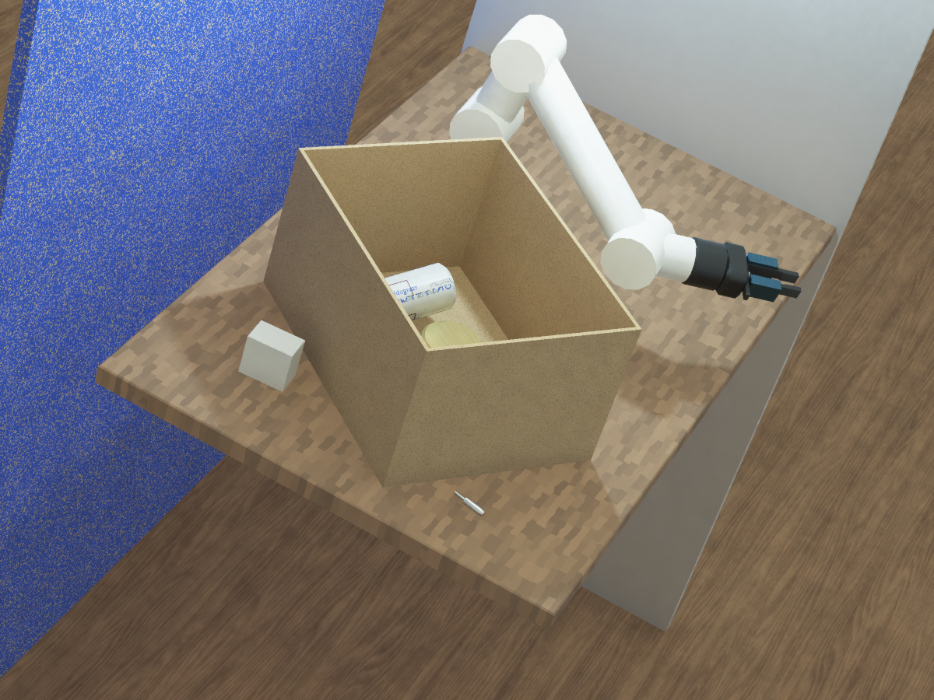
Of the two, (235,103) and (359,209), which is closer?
(359,209)

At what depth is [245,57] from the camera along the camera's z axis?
11.229 feet

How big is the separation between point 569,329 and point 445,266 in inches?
11.54

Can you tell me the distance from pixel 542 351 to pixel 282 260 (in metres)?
0.423

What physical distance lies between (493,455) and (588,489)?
13.6 centimetres

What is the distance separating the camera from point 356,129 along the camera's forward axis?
5182 mm

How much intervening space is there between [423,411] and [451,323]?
31.2 centimetres

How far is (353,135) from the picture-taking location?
5.161 meters

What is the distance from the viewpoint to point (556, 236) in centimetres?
311.0

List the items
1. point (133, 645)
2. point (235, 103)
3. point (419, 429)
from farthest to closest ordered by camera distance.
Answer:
point (133, 645) → point (235, 103) → point (419, 429)

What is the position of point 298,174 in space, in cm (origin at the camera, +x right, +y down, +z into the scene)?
(-21.5, -22.4, 308.1)

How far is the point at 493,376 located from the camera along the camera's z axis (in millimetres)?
2902

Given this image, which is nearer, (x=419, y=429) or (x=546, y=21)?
(x=419, y=429)

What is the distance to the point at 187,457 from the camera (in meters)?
4.076

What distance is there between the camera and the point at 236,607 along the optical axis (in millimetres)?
3989

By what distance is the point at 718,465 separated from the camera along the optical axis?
3.992 metres

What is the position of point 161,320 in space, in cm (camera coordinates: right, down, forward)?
(-39.1, -3.8, 309.0)
